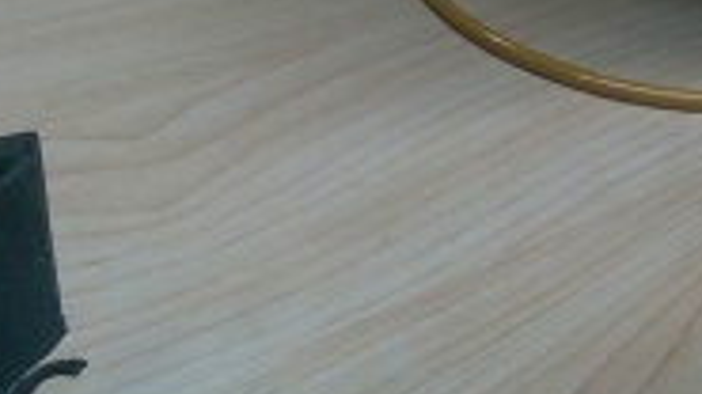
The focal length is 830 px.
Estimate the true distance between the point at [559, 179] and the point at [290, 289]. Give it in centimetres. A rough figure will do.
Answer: 7 cm
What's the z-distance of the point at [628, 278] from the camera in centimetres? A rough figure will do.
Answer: 18 cm
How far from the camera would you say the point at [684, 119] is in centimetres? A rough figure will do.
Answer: 22 cm
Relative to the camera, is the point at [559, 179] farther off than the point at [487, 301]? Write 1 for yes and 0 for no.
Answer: 1
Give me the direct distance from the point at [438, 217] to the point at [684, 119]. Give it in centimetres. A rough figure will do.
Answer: 8 cm
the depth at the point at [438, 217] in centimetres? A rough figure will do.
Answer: 19 cm
